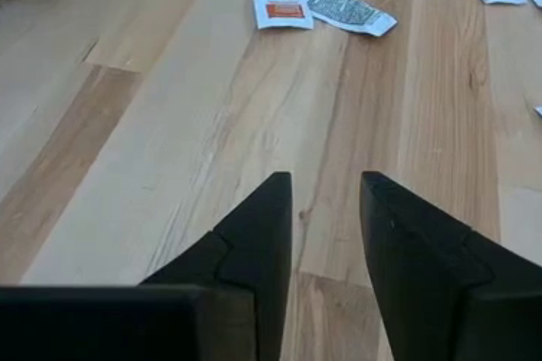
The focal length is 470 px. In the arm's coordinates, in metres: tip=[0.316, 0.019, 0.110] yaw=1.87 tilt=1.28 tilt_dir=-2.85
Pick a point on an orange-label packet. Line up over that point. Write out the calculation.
Orange-label packet: pixel (281, 5)
Spot straight below the gripper: (313, 358)
Error right in the image ≈ -0.013 m
Error up in the image ≈ 0.193 m
Image right, in the arm's axes = (cos(yaw), sin(yaw)) = (cos(1.87), sin(1.87)) = (-0.295, 0.956)
Image up, in the arm's axes = (-sin(yaw), cos(yaw)) = (-0.956, -0.295)
Move = error right × image right + error up × image up = -0.013 × (-0.295, 0.956) + 0.193 × (-0.956, -0.295) = (-0.181, -0.069) m
Target = tip + move = (0.316, 0.019) + (-0.181, -0.069) = (0.135, -0.050) m
Distance to move = √((-0.181)² + (-0.069)²) = 0.194 m
Lined up already (within 0.02 m)? 0.194 ≥ 0.02, so no
